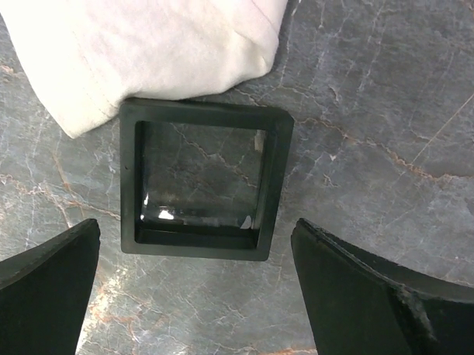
the garment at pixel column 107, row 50 distance from viewpoint = 13.2 cm.
lateral gap from the gripper to the garment = Left by 3.5 cm.
